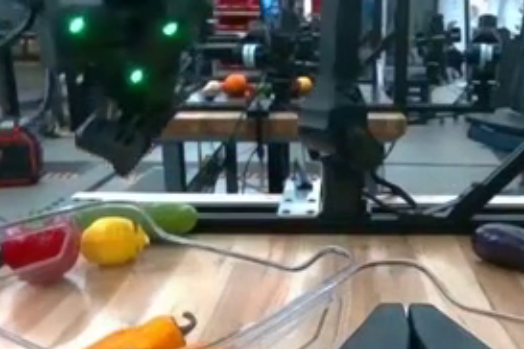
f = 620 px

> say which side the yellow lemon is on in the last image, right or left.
left
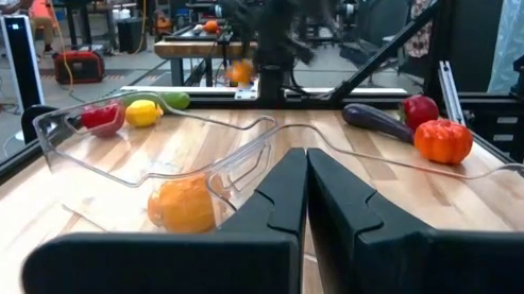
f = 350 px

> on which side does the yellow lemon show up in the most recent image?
left
